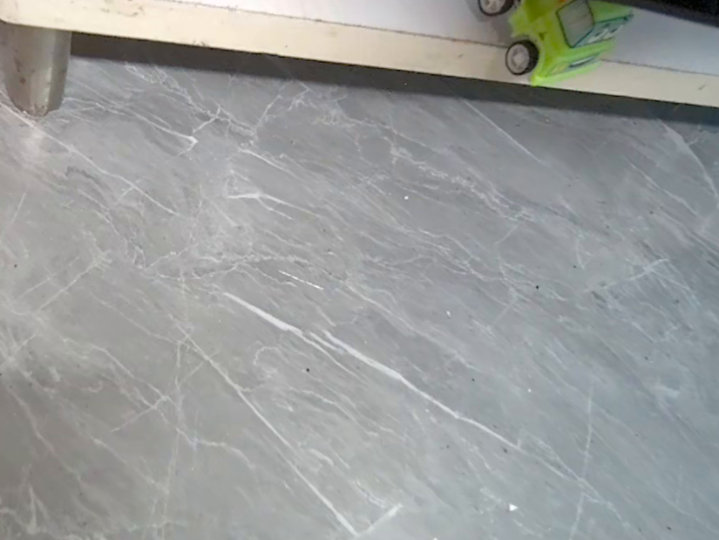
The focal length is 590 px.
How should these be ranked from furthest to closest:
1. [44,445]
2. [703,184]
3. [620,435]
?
[703,184]
[620,435]
[44,445]

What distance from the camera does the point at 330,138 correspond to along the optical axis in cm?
28.0

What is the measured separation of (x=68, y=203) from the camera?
0.197m

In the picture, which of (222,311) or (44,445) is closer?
(44,445)

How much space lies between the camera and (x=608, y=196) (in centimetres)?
35.8

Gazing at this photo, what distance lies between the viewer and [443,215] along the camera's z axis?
293mm

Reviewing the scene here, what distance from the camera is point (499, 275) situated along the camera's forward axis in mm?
294

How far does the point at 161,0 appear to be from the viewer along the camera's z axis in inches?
6.86

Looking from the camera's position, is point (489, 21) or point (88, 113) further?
point (489, 21)

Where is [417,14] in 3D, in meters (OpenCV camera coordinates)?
(0.018, -0.087, 0.231)

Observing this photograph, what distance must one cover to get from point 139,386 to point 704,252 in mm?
304

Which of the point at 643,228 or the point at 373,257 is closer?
the point at 373,257

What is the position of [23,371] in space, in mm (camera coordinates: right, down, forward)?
(-105, 31, 165)

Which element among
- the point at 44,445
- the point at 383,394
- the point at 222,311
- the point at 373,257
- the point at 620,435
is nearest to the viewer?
the point at 44,445

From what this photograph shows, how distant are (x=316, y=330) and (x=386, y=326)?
0.102 ft

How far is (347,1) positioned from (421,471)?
0.158m

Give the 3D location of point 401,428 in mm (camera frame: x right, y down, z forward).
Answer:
(12, 54, 233)

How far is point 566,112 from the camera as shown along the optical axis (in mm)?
374

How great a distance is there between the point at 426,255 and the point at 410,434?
7.6cm

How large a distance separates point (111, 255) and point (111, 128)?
5.5 cm

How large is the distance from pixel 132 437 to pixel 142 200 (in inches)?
3.37

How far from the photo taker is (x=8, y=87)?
0.665 ft

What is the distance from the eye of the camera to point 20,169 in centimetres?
19.2
